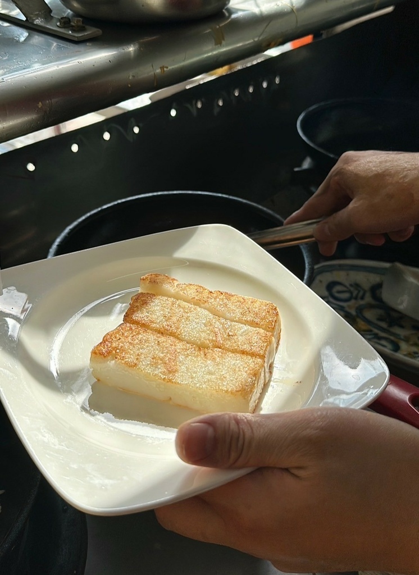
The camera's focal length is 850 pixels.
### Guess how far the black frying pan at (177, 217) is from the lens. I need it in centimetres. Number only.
88.3

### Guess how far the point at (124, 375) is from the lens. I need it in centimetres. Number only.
65.4

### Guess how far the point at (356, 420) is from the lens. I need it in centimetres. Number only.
60.2

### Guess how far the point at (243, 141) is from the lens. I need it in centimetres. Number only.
110.4

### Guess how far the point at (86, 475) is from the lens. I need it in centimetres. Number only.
57.1

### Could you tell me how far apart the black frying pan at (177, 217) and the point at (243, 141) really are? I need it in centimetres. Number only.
26.1

